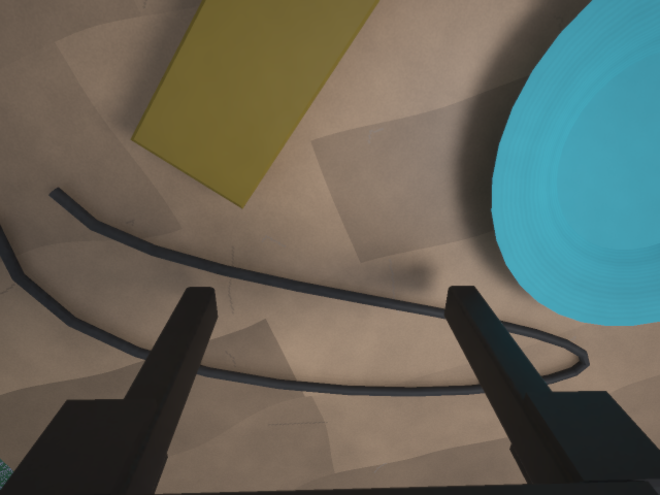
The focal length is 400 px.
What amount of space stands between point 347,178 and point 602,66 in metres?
0.095

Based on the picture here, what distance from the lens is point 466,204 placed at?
163 millimetres

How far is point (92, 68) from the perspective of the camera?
5.32 inches

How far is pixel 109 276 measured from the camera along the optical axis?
6.57 inches

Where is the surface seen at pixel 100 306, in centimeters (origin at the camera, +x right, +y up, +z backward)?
(-9.9, -2.6, -17.2)

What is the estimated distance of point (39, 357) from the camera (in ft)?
0.594

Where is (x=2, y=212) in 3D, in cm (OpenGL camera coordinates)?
(-12.6, 1.3, -15.3)

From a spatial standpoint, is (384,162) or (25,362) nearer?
(384,162)

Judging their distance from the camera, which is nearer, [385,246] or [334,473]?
[385,246]

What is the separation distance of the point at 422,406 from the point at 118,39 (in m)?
0.207

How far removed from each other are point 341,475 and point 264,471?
0.043 meters

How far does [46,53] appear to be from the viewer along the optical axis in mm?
132

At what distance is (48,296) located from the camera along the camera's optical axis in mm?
166

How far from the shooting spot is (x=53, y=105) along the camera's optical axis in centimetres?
13.9

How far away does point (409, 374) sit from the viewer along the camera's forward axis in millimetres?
198

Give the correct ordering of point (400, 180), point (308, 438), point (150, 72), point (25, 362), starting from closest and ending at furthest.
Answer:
1. point (150, 72)
2. point (400, 180)
3. point (25, 362)
4. point (308, 438)
